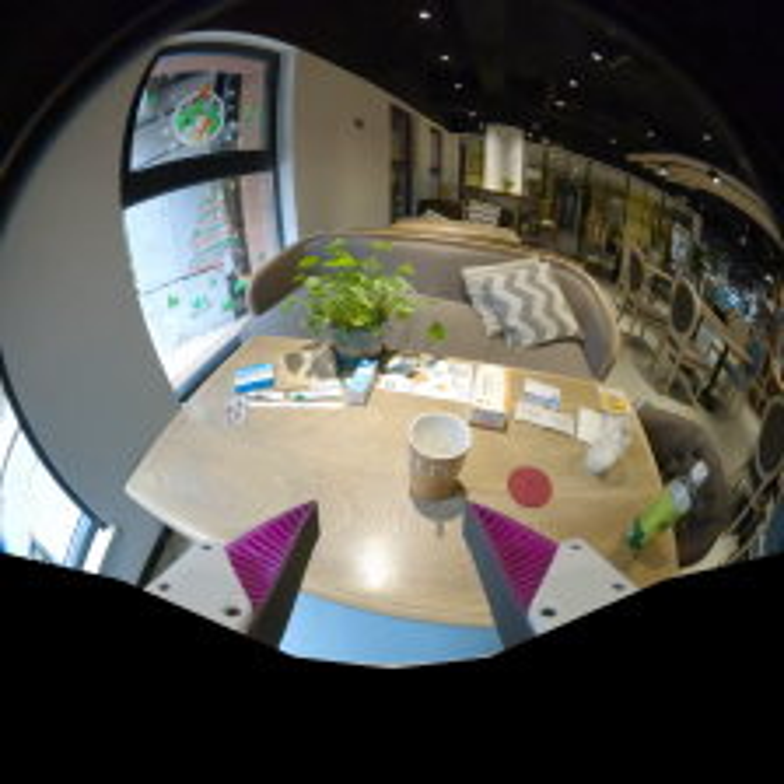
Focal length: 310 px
Operator: I need the actual distance from the small red round coaster at (533, 488) to the striped cushion at (533, 309), not the on-screen one.
Robot: 102 centimetres
Operator: How wide is the cup at (439, 446) where the fingers would close on it?
Robot: 7 centimetres
Operator: Estimate the physical length of the cup at (439, 446) from the picture.
Robot: 13 centimetres
Operator: From this vantage point, how far off is the small red round coaster?
Robot: 49 centimetres
Operator: How far apart are the cup at (439, 446) and the leafy green potted plant at (351, 299) in real space, point to point?
Robot: 38 centimetres
Operator: Pick the farther one: the leafy green potted plant at (351, 299) or the striped cushion at (533, 309).
Robot: the striped cushion
